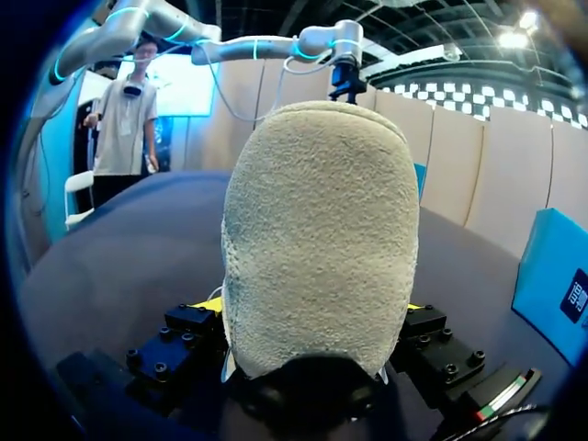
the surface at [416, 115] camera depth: 1.89 meters
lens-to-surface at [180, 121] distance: 1.47 meters
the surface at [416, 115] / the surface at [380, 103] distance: 0.49 meters
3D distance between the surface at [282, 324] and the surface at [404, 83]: 6.30 meters
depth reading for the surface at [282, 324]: 0.05 meters
